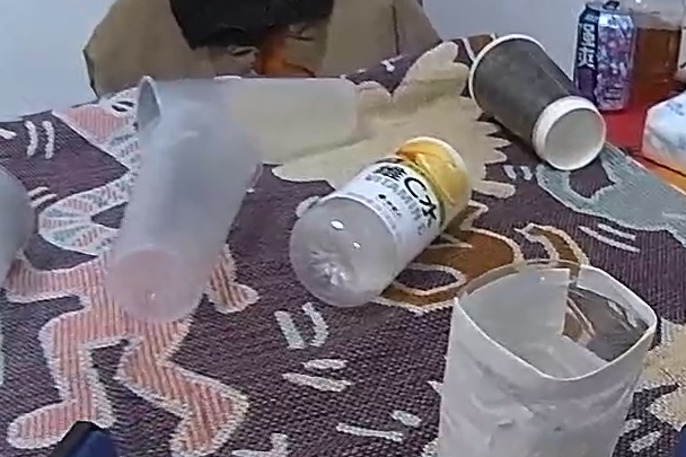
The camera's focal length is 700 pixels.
If the dark paper cup stays put, which way does the yellow-capped bottle go to reach it, right or left? Answer: right
The yellow-capped bottle is fixed. To meet it, should the dark paper cup go farther from the camera or closer to the camera? Reply with one of those two words. Answer: closer
Determine whether the dark paper cup is down or up from the yellow-capped bottle in the image. Answer: up
Is the dark paper cup too wide relative to a 15cm gripper opening? Write 1 for yes and 0 for no. Answer: 0
